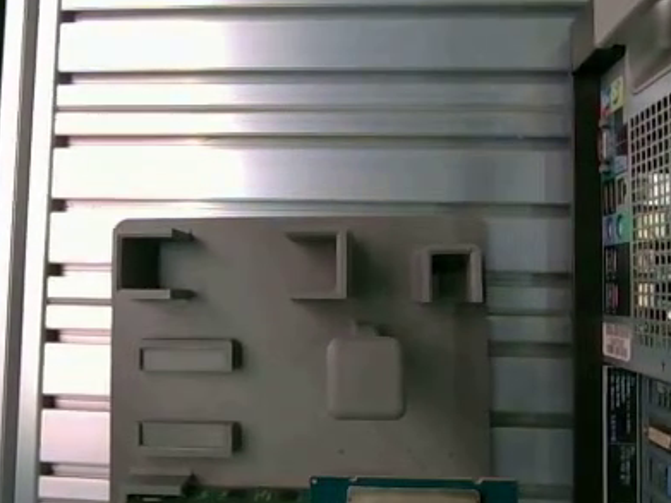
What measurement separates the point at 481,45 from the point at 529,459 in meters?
0.239

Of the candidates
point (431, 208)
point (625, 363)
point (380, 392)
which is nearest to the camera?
point (380, 392)

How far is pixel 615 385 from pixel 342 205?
0.178 metres

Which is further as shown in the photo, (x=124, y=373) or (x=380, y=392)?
(x=124, y=373)

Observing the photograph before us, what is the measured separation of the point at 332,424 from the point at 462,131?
185 millimetres

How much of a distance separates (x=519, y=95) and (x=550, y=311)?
0.126 meters

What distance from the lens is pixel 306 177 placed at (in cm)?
40.2

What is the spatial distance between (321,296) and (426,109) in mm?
127

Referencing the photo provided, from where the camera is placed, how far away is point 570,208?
39.2 cm

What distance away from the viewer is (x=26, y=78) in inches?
16.13

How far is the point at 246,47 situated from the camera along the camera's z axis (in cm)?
40.6

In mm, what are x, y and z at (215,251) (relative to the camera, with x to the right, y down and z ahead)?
(-70, 0, 395)

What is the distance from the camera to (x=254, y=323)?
391 millimetres

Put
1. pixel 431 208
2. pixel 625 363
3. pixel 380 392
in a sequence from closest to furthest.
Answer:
pixel 380 392
pixel 625 363
pixel 431 208

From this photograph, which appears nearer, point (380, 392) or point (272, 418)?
point (380, 392)

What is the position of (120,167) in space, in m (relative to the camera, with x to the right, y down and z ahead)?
(-0.131, -0.051, 0.408)

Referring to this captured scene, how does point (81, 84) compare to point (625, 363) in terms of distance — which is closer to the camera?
point (625, 363)

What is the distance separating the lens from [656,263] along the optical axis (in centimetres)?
30.7

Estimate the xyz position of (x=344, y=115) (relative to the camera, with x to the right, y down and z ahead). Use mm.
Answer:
(5, -80, 402)

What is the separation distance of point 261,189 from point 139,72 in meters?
0.105

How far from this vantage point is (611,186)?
36.1 centimetres

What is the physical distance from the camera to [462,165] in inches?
15.63

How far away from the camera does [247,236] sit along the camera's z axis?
1.296ft
